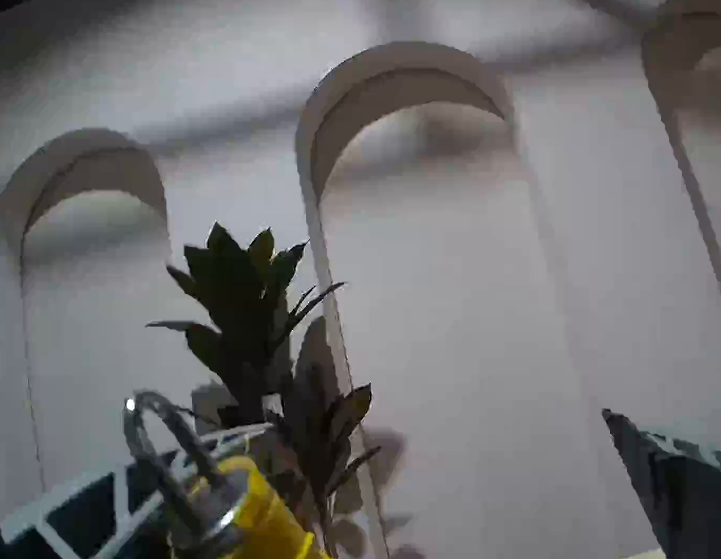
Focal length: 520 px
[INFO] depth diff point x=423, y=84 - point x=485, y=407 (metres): 0.28
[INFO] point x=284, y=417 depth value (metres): 1.55
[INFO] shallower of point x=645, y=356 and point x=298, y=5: point x=645, y=356
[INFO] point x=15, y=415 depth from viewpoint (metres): 1.98
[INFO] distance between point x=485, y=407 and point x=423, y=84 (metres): 1.28
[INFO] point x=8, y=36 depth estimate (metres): 2.27
